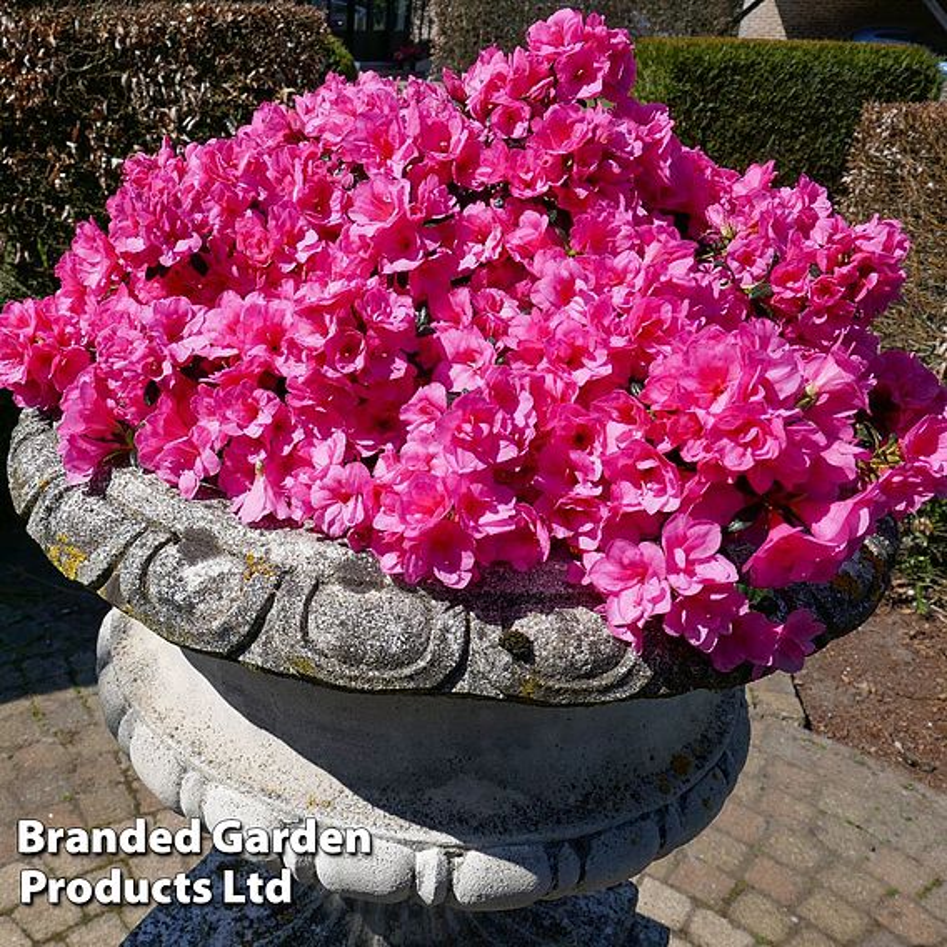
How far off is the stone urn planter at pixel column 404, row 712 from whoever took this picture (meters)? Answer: Around 1.102 meters
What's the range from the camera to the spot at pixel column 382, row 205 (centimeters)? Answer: Around 108.8 centimeters
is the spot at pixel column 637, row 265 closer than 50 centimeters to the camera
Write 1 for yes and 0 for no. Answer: 0
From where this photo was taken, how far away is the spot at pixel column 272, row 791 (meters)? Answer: Around 1.130 meters
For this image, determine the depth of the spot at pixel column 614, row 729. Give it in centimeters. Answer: Around 113.5 centimeters
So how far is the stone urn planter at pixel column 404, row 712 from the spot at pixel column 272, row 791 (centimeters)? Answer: Around 12.1 centimeters
